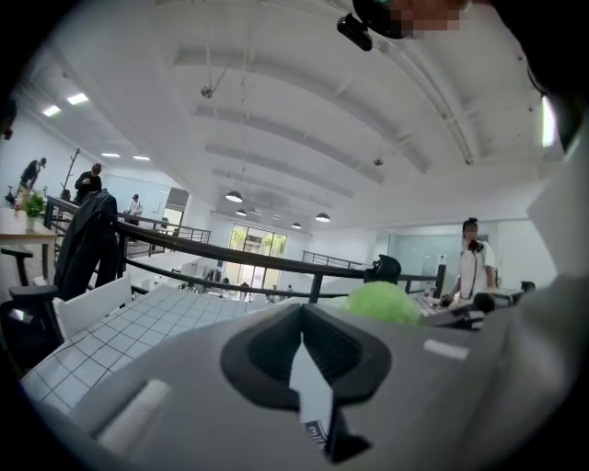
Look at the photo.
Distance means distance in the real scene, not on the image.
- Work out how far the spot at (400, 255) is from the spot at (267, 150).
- Around 5.66 m
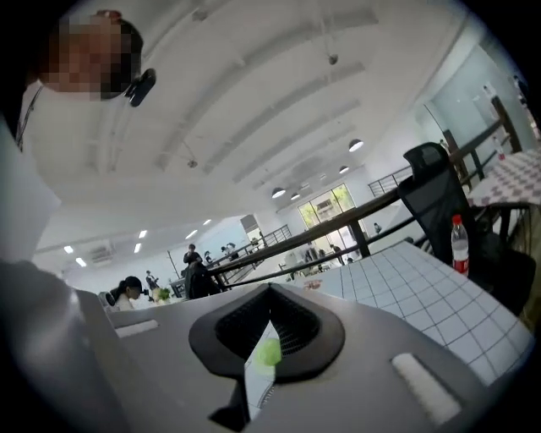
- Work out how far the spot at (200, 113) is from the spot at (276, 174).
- Around 3.72 m
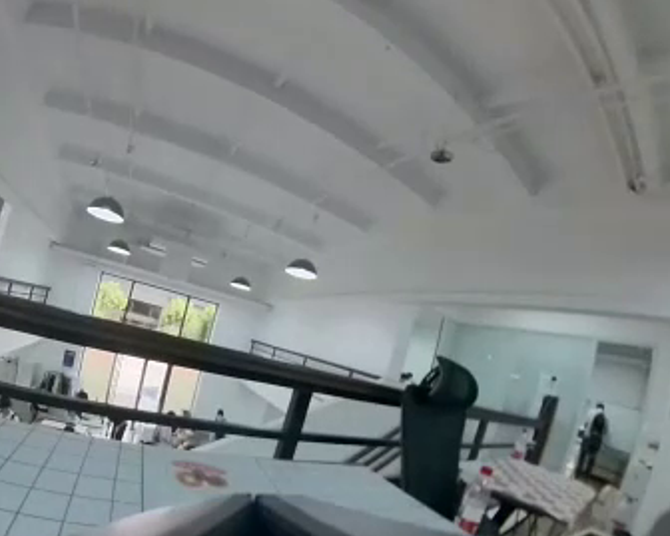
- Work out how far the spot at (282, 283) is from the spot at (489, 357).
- Around 4.04 m
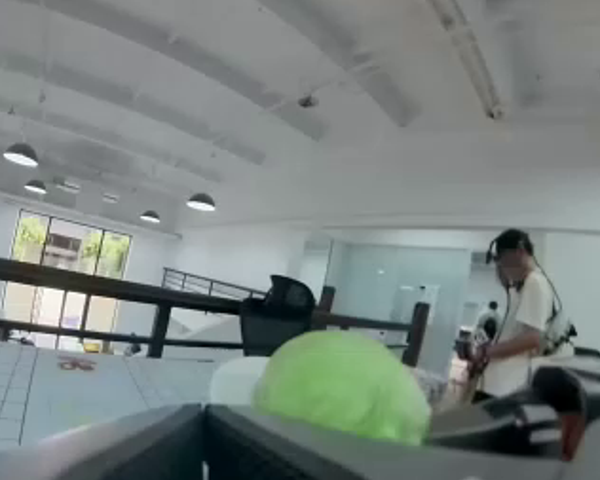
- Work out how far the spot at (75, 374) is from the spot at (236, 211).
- Around 4.99 m
